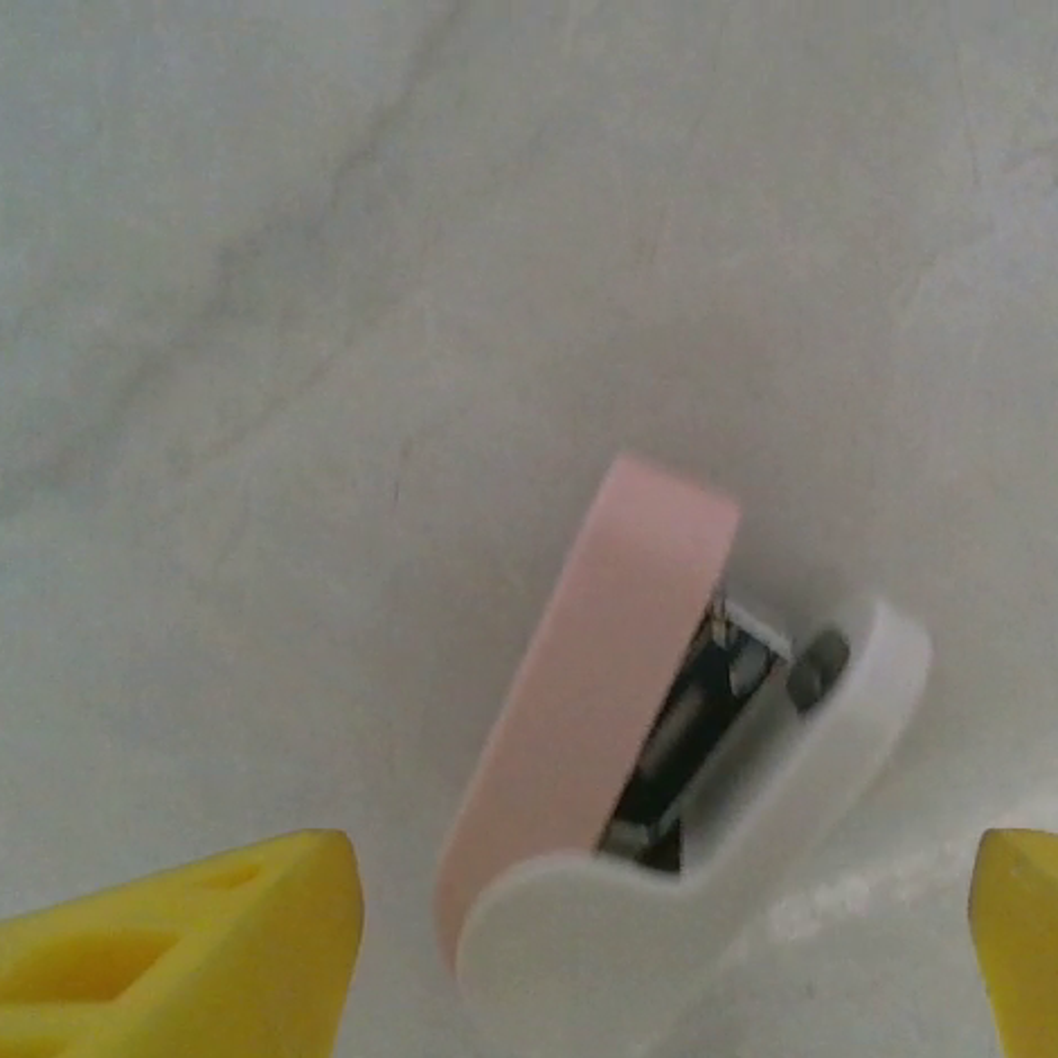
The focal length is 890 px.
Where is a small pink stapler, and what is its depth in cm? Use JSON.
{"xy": [678, 748], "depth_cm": 9.9}
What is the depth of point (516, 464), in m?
0.12
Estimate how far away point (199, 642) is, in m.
0.12
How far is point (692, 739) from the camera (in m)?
0.10
